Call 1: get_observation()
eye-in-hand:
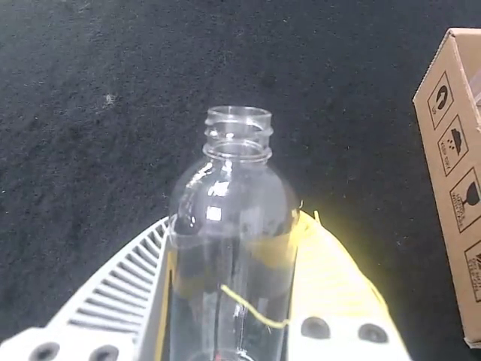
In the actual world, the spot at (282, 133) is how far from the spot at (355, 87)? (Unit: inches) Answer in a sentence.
I get 2.7 inches.
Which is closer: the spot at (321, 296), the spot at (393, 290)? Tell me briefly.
The spot at (321, 296), by the look of it.
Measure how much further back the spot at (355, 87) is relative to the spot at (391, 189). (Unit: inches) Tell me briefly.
by 2.0 inches
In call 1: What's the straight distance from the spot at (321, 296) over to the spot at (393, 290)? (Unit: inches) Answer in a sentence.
It's about 3.8 inches.
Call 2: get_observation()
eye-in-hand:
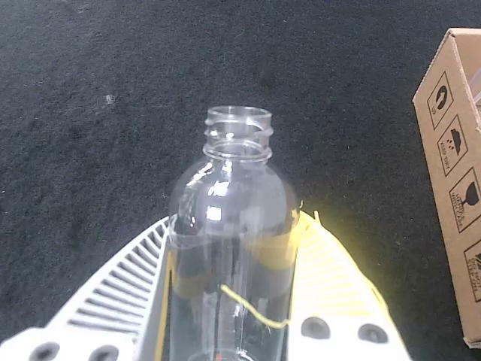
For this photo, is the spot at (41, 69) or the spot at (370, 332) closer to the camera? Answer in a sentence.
The spot at (370, 332) is nearer.
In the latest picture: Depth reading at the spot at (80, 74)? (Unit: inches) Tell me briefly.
Approximately 10.6 inches.
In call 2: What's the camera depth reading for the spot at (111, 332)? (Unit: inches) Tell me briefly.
Looks like 3.1 inches.
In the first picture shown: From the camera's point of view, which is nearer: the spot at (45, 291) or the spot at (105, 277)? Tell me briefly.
The spot at (105, 277), by the look of it.
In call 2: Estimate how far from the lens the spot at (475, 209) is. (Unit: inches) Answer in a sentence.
The spot at (475, 209) sits about 5.8 inches away.
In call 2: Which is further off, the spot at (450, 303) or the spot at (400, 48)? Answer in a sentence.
It would be the spot at (400, 48).
